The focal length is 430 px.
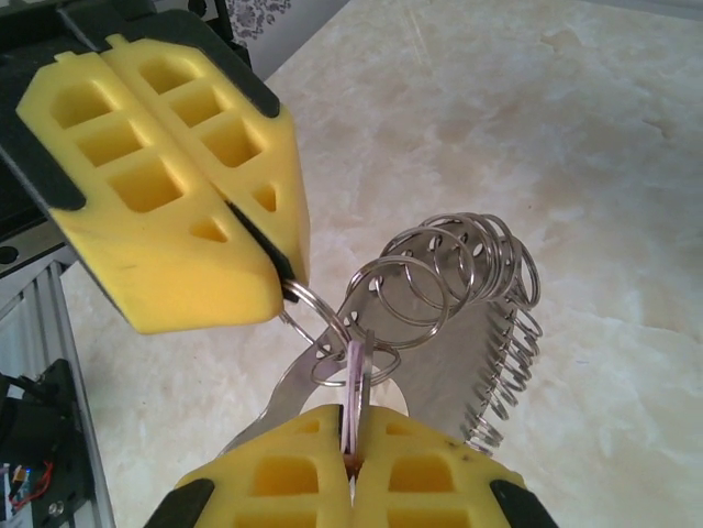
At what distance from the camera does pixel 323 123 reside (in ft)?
1.809

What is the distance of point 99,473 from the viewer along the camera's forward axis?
0.435 metres

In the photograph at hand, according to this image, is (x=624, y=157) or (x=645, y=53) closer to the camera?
(x=624, y=157)

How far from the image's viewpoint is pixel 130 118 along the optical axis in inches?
3.28

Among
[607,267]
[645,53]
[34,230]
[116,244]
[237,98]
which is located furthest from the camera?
[645,53]

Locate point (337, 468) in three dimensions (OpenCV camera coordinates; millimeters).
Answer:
(-2, 31, 66)

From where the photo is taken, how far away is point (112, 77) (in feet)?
0.286

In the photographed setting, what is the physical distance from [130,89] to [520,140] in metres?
0.389

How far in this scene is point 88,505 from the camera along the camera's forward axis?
16.56 inches

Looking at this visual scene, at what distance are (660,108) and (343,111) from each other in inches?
13.14

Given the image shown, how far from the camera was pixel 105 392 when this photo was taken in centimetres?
48.8

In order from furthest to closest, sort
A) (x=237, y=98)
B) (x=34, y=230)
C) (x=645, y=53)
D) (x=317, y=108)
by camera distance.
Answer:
(x=317, y=108) → (x=645, y=53) → (x=34, y=230) → (x=237, y=98)

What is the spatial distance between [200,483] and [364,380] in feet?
0.101

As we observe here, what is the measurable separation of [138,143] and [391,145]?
417 millimetres

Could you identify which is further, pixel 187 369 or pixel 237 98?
pixel 187 369

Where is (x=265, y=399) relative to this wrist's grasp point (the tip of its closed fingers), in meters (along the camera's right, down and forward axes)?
(-0.079, 0.084, 0.299)

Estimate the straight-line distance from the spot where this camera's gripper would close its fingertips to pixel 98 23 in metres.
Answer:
0.107

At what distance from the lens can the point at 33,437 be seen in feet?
1.448

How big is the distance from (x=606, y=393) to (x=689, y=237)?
129 millimetres

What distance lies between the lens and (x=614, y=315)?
0.302 meters

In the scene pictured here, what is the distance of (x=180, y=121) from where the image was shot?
87 millimetres

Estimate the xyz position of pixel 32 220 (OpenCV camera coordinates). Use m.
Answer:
(-0.091, -0.014, 0.122)

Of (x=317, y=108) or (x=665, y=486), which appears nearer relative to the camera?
(x=665, y=486)

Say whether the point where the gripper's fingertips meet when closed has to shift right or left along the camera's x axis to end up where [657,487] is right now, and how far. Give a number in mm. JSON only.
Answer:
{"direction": "right", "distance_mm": 177}

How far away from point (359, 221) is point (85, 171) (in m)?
0.374

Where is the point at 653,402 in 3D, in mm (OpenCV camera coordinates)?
(189, 84, 269)

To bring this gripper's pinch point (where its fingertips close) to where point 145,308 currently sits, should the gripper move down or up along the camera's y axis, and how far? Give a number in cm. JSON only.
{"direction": "up", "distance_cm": 2.7}
